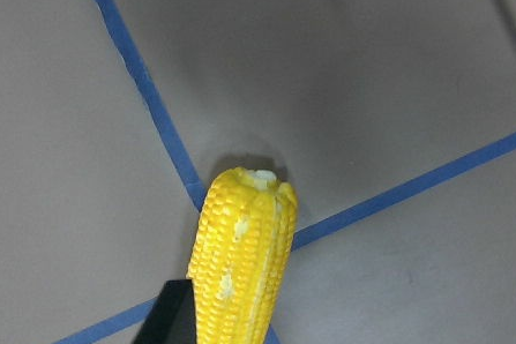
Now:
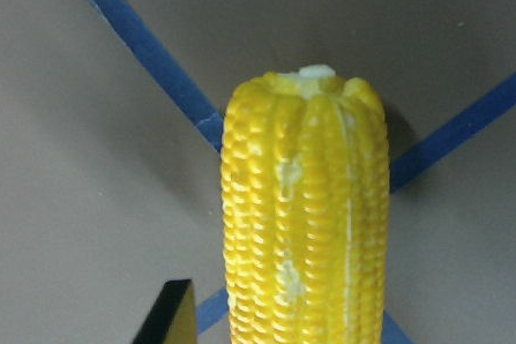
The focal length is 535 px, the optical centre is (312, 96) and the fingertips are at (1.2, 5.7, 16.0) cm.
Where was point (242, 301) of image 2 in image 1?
[195, 294]
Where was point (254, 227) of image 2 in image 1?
[214, 253]
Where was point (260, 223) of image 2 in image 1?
[218, 251]
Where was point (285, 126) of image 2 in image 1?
[245, 203]
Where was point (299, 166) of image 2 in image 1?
[247, 225]
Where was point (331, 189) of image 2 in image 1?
[260, 241]
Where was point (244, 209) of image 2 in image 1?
[210, 242]
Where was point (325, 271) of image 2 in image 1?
[246, 284]
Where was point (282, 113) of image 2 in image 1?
[245, 196]
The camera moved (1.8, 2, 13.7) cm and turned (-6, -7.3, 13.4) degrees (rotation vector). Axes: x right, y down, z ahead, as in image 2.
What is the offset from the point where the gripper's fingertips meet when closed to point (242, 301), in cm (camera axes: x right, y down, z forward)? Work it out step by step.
In image 1: (195, 294)
Lens distortion: small
Corrected for the turn = (195, 294) rotated by (6, 7.3, -13.4) degrees = (307, 243)
Parallax in x = 307 - 242 = 65 px
Pixels from centre = 307 - 312 = -5 px
Depth = (focal length * move right - pixels from centre * move ahead) / parallax = (535 * 1.8 - (-5) * 13.7) / 65 = (963 - (-68.5)) / 65 = 1031.5 / 65 = 15.9 cm
Right of the camera = (x - centre x) * depth / focal length = (242 - 312) * 15.9 / 535 = -2.1 cm
Down from the camera = (y - centre y) * depth / focal length = (301 - 96) * 15.9 / 535 = 6.1 cm
Offset = (right, down, depth) - fingertips = (-2.1, 6.1, 15.9) - (1.2, 5.7, 16.0) = (-3.3, 0.4, -0.1) cm
If I closed now, would that point be between the fingertips? maybe
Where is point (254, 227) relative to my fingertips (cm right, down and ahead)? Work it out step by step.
In image 1: (214, 253)
Lens distortion: small
Corrected for the turn = (214, 253) rotated by (6, 7.3, -13.4) degrees = (315, 203)
Parallax in x = 315 - 254 = 61 px
Pixels from centre = 315 - 312 = 3 px
Depth = (focal length * move right - pixels from centre * move ahead) / parallax = (535 * 1.8 - 3 * 13.7) / 61 = (963 - 41.1) / 61 = 921.9 / 61 = 15.1 cm
Right of the camera = (x - centre x) * depth / focal length = (254 - 312) * 15.1 / 535 = -1.6 cm
Down from the camera = (y - centre y) * depth / focal length = (227 - 96) * 15.1 / 535 = 3.7 cm
Offset = (right, down, depth) - fingertips = (-1.6, 3.7, 15.1) - (1.2, 5.7, 16.0) = (-2.8, -2.0, -0.9) cm
If I closed now, would that point be between the fingertips? no
